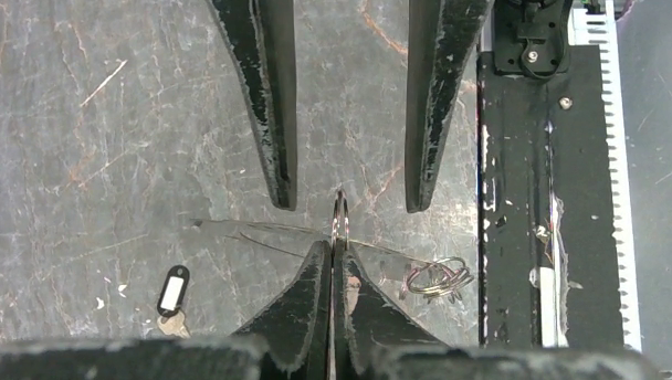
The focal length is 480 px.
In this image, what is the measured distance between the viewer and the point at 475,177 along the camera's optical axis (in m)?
0.441

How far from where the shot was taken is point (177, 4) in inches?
20.62

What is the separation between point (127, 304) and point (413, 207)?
0.402 metres

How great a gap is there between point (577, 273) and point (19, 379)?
0.445m

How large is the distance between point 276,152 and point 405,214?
0.338 m

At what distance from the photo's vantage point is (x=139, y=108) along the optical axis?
1.632 feet

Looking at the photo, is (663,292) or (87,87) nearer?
(663,292)

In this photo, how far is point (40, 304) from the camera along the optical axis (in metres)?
0.458

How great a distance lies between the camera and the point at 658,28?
0.455m

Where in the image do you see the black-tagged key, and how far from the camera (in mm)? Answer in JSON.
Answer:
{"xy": [172, 291], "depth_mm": 443}

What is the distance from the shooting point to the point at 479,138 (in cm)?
45.4

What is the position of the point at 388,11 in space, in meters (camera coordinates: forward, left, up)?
(0.494, -0.054, 0.185)

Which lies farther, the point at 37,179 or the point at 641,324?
the point at 37,179

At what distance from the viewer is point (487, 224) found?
430 mm

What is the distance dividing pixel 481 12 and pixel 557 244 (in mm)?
371

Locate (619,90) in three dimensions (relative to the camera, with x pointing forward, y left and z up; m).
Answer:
(0.445, -0.267, 0.094)

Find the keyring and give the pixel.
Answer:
[338, 214]

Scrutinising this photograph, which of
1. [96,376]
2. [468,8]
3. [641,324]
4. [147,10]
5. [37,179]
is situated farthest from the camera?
[147,10]

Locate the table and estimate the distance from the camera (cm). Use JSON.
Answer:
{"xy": [30, 146], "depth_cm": 50.1}

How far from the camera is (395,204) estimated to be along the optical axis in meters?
0.444
